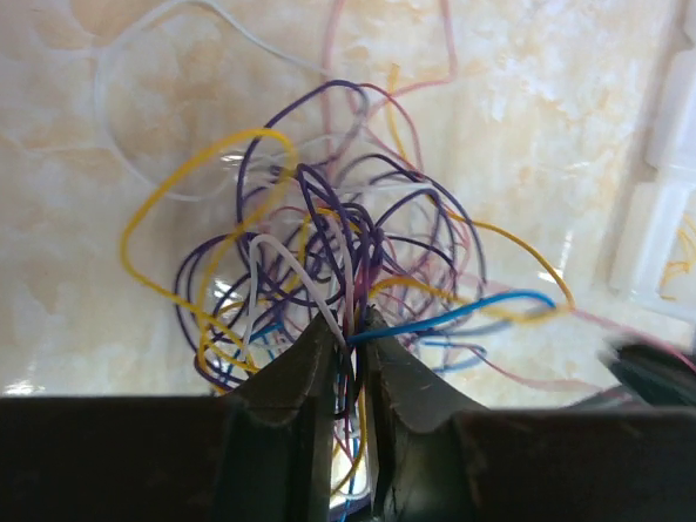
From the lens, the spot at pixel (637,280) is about 395mm away.
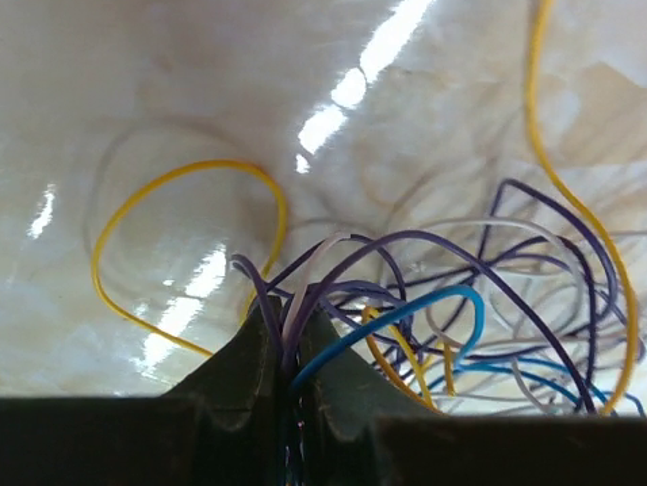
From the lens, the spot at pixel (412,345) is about 196mm away.
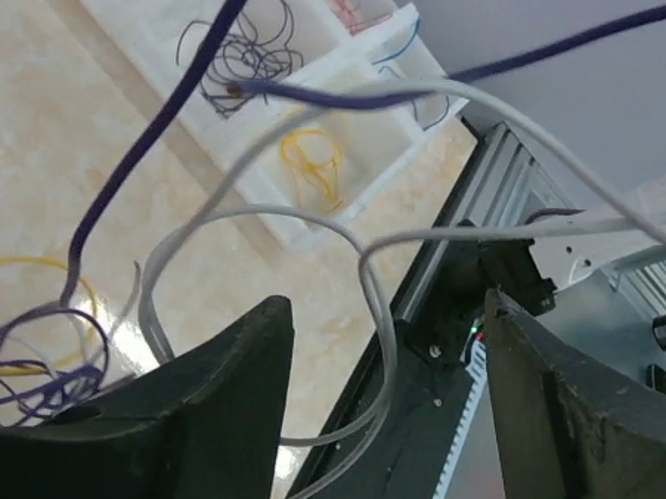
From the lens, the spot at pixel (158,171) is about 502mm away.
